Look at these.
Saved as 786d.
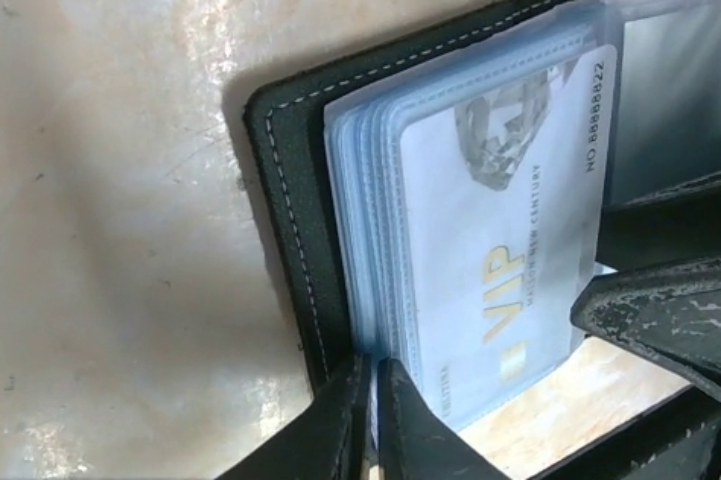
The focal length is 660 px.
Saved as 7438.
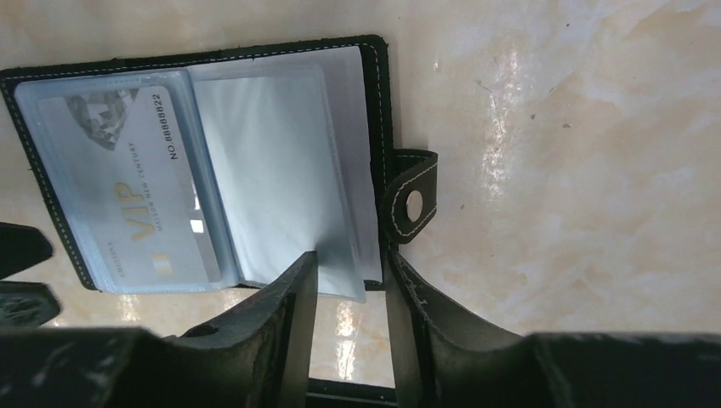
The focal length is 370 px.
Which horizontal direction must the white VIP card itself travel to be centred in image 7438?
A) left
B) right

B)

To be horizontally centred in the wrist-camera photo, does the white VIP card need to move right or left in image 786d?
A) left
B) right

A)

